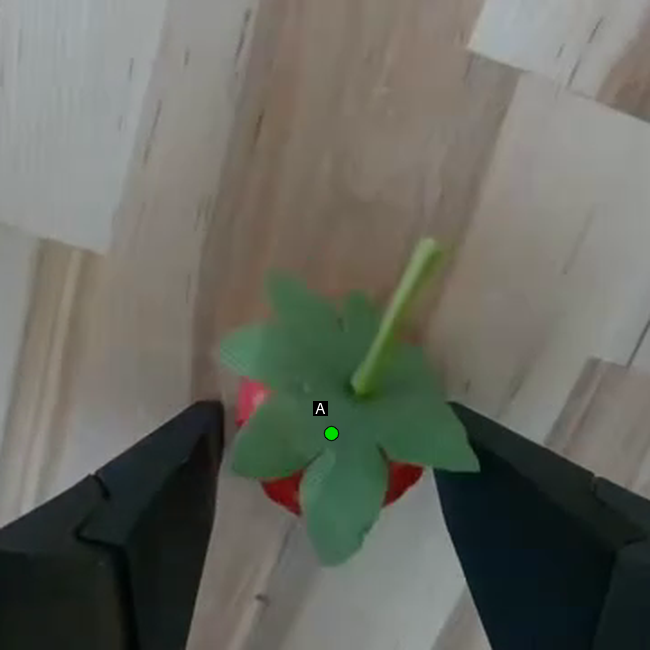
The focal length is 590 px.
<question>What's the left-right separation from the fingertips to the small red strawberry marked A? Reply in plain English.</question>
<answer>For the fingers to line up with the small red strawberry marked A, the hand should shift 3 mm left.</answer>
